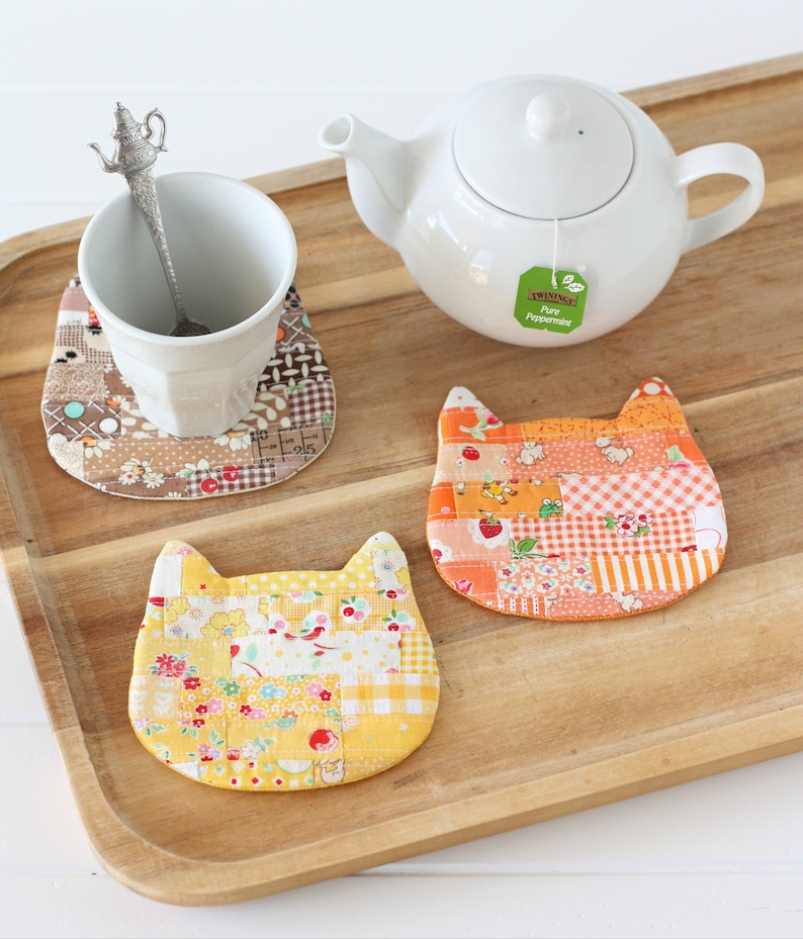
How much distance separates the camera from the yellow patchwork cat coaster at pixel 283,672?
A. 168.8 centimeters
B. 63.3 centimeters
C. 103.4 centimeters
B
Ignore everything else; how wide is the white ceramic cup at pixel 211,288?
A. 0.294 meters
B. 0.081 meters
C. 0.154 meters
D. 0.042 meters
B
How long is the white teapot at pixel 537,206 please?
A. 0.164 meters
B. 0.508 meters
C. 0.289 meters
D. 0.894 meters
A
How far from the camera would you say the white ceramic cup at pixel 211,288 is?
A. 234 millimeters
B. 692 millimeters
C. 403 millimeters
B
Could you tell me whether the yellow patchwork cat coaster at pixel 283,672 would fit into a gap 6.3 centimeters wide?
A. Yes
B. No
B
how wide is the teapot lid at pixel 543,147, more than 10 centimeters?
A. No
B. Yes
A
